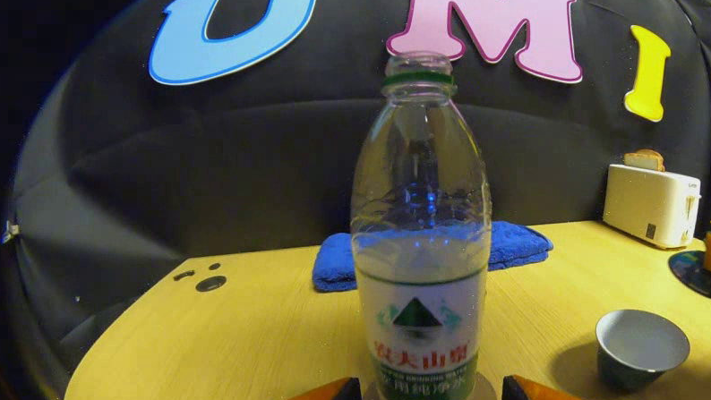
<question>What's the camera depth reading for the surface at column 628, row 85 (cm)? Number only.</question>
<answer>34.4</answer>
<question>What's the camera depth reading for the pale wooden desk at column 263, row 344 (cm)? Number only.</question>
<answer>23.8</answer>
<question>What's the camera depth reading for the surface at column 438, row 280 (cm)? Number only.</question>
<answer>10.0</answer>
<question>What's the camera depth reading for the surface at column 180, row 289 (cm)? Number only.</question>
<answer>38.2</answer>
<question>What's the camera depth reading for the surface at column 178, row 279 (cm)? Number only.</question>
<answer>41.8</answer>
